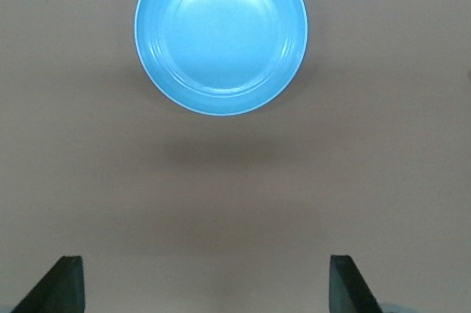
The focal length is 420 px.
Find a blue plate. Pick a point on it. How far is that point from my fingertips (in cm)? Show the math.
Where the fingertips would meet: pixel (207, 264), depth ≈ 16.4 cm
Blue plate: pixel (222, 16), depth ≈ 49.1 cm
Forward = object depth − fingertip depth = 49.1 − 16.4 = 32.7 cm
Right of the fingertips ≈ -0.3 cm
Down from the fingertips ≈ -16.8 cm
Distance = √(forward² + right² + down²) = √(32.7² + (-0.3)² + (-16.8)²) = 36.8 cm
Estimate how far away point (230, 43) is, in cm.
49.9
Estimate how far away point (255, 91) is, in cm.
50.4
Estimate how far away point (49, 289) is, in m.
0.12
